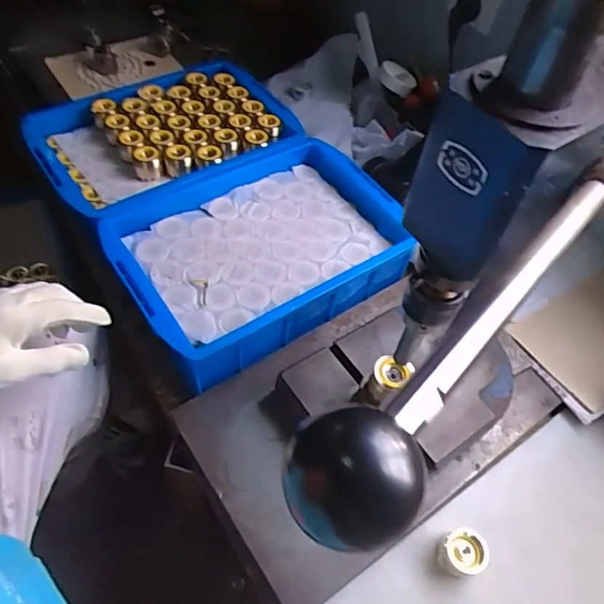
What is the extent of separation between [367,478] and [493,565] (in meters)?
0.49

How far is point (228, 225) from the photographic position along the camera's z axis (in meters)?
0.68

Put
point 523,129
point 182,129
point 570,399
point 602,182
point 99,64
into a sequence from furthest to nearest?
point 99,64
point 182,129
point 570,399
point 602,182
point 523,129

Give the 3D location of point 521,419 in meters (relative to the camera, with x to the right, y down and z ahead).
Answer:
(0.265, 0.142, 0.618)

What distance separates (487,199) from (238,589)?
2.640ft

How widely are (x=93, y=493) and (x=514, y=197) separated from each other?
878 mm

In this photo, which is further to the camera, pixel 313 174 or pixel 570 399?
pixel 313 174

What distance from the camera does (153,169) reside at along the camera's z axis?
0.70m

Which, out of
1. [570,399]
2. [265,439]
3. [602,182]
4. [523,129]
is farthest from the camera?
[570,399]

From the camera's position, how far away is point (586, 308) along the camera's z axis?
28.77 inches

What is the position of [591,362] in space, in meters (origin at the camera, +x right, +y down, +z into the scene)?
(0.395, 0.083, 0.699)

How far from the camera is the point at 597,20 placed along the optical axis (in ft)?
0.69

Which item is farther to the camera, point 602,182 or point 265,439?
point 265,439

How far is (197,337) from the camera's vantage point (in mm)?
565

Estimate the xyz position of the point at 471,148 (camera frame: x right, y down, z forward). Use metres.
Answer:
(0.084, -0.077, 0.256)

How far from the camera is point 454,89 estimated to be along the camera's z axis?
252 millimetres

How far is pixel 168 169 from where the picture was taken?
698mm

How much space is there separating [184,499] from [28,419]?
0.43 m

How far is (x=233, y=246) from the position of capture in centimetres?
65.5

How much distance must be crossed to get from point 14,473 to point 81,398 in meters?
0.10

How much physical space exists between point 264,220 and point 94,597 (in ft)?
2.21

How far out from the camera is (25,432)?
1.740 feet

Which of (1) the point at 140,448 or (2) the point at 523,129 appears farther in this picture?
(1) the point at 140,448
